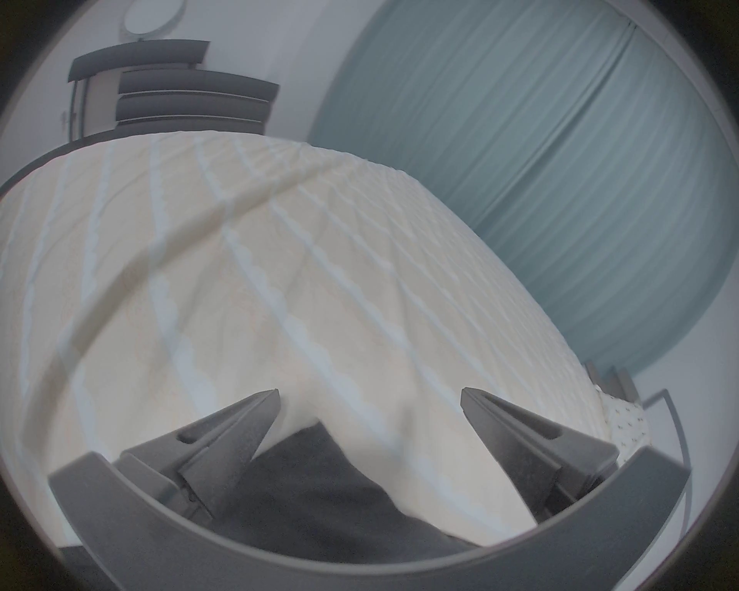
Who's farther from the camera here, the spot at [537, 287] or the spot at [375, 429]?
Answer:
The spot at [537, 287]
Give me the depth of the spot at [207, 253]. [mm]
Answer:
137 mm
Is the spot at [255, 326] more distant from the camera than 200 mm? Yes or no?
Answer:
No
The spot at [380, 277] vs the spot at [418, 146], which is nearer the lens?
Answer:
The spot at [380, 277]
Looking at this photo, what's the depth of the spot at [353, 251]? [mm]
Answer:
244 mm
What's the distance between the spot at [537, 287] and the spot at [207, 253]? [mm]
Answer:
1461 mm
